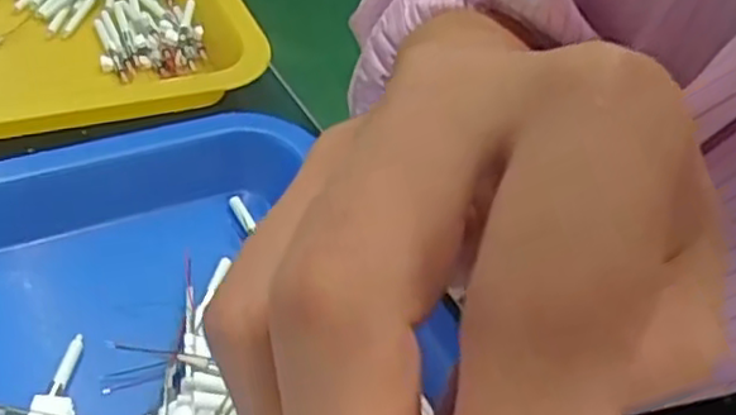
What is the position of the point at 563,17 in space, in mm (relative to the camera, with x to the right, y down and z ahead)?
(61, -62, 279)

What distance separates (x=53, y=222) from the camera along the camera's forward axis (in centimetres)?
32.6

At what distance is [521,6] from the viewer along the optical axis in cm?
29.3

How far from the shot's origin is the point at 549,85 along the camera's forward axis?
0.387ft

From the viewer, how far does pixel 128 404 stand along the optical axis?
28.5 cm

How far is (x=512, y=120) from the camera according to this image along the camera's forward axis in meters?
0.116

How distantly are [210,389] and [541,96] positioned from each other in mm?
197

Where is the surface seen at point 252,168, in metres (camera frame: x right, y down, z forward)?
(-0.054, -0.018, 0.364)

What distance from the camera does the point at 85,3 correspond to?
0.441m

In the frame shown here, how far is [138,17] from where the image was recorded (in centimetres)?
42.9

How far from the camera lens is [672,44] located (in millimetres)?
263

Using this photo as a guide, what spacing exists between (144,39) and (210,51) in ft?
0.121

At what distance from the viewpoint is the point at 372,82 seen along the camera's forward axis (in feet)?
1.173

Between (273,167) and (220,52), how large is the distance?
4.08 inches

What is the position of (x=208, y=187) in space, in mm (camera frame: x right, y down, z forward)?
(-73, -9, 358)

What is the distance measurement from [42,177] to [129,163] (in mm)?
38
